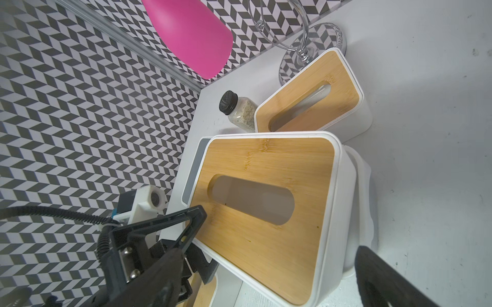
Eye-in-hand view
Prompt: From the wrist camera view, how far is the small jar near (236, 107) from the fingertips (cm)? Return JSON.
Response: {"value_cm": 28.1}

